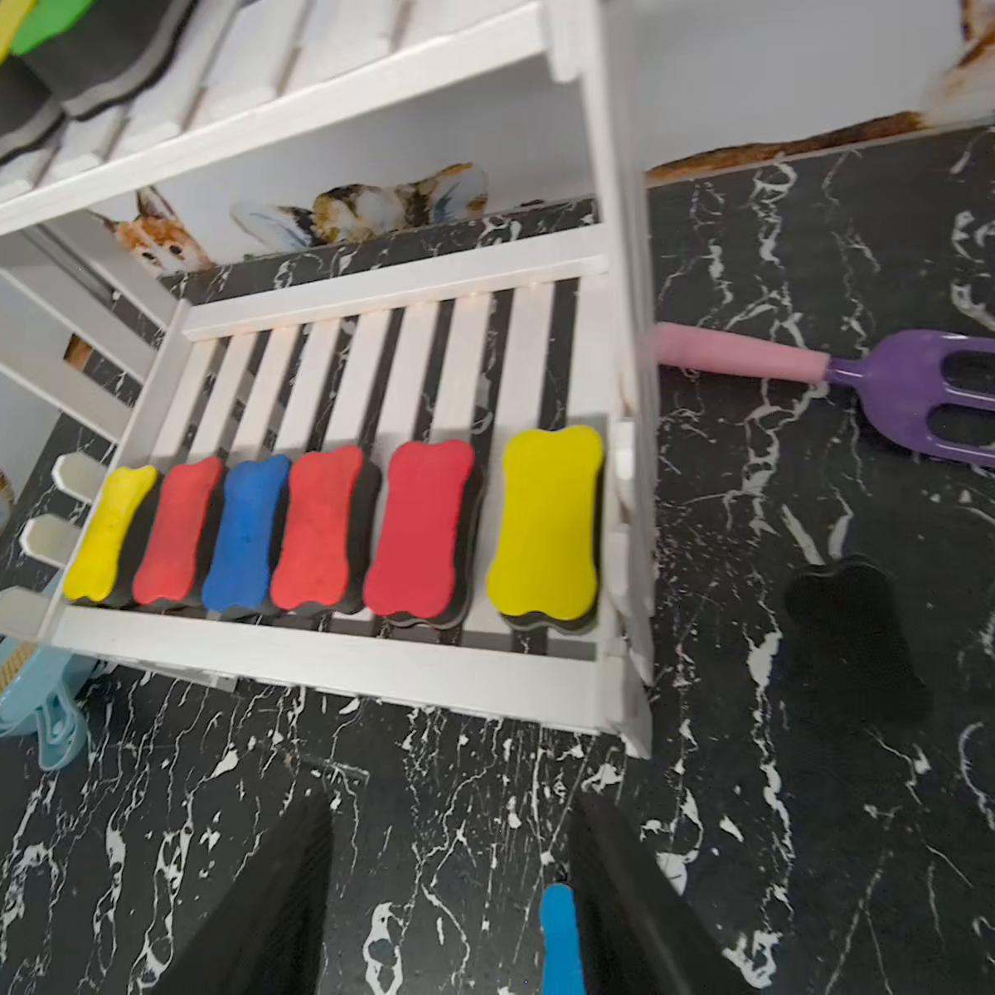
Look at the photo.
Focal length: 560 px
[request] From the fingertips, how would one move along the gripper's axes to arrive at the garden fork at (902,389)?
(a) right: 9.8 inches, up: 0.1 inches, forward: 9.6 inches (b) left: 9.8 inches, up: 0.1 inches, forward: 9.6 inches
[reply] a
